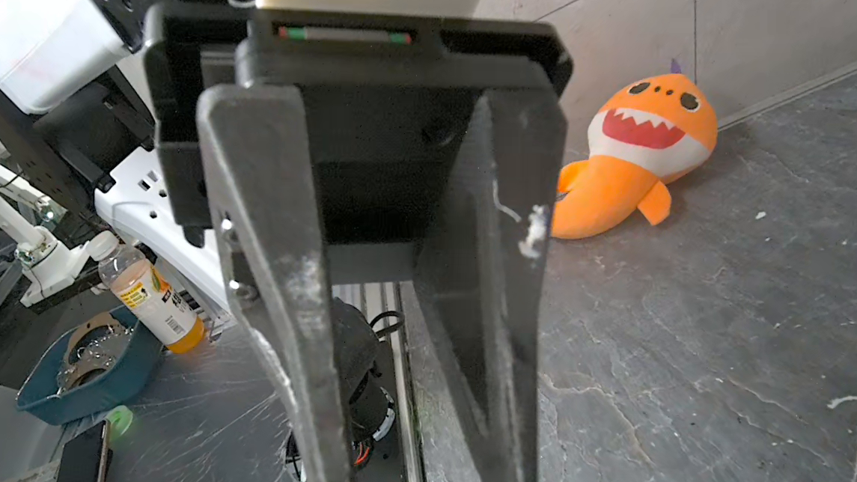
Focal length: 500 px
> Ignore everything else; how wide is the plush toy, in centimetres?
10.3 centimeters
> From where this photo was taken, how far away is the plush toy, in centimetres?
52.6 centimeters
